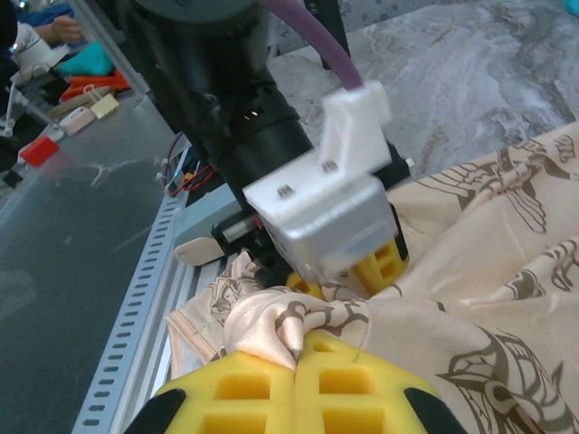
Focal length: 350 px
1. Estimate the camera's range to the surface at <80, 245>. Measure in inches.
I'd estimate 18.5 in.
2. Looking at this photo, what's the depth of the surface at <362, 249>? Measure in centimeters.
Estimated at 13.5 cm.
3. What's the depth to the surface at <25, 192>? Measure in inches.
25.3 in, roughly.
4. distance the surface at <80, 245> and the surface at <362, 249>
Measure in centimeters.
My estimate is 45.7 cm.
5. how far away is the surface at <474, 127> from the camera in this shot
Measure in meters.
Roughly 0.358 m from the viewpoint.
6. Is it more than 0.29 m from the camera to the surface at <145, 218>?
yep
